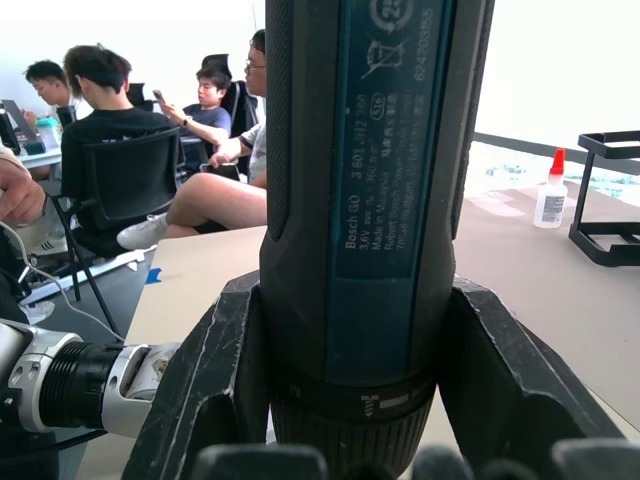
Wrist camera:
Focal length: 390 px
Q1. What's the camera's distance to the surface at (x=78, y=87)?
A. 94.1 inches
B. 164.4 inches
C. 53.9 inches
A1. C

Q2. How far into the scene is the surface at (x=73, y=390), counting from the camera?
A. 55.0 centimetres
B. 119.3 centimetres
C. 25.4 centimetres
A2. C

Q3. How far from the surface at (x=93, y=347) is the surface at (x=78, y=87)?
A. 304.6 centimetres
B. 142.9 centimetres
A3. B

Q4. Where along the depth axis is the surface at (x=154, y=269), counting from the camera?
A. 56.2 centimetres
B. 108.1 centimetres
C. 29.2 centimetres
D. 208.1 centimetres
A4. A

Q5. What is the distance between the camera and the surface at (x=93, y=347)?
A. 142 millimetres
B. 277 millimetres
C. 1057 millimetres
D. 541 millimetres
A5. B

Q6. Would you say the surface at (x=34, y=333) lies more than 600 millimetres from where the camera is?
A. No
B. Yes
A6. A

